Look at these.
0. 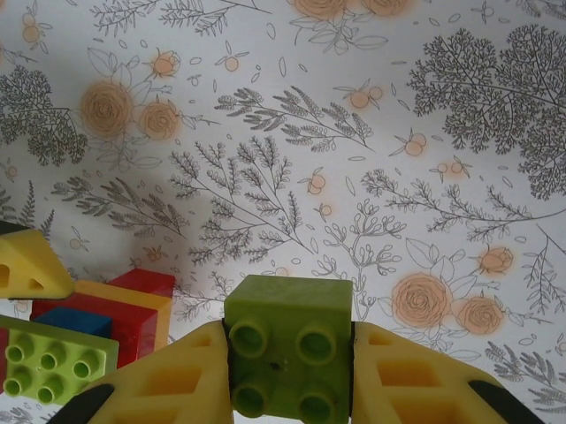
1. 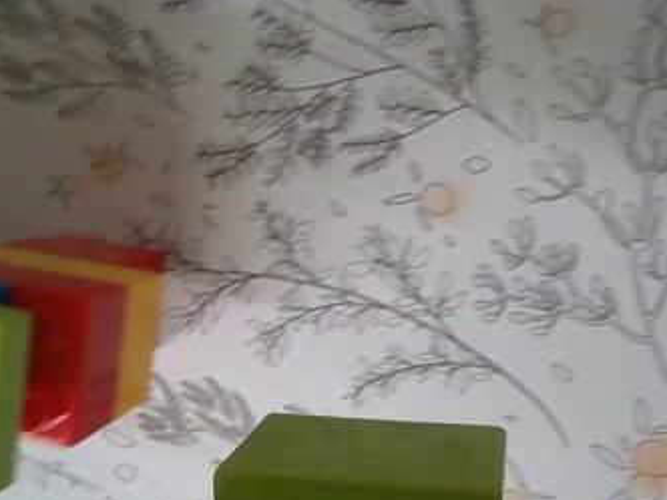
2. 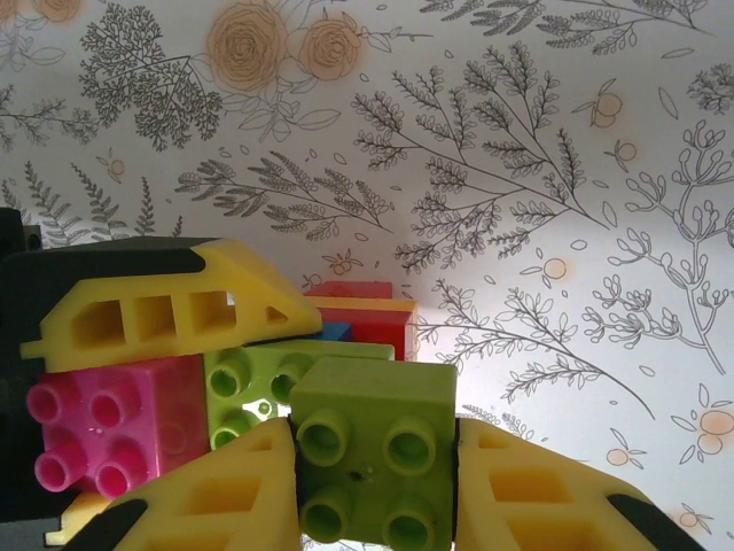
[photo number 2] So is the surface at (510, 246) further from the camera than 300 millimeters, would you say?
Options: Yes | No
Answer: No
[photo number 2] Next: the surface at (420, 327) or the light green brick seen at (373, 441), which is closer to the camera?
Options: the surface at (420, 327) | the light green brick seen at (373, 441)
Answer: the light green brick seen at (373, 441)
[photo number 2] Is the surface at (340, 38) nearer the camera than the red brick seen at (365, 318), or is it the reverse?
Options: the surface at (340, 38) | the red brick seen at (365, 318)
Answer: the red brick seen at (365, 318)
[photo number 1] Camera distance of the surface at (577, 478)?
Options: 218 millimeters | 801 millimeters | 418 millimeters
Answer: 218 millimeters
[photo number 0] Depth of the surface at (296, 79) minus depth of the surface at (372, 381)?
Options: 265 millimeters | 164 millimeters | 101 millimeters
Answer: 164 millimeters
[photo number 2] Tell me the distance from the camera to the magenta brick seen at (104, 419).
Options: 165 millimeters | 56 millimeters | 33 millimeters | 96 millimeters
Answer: 96 millimeters
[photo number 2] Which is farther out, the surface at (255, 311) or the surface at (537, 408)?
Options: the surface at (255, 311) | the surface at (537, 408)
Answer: the surface at (537, 408)
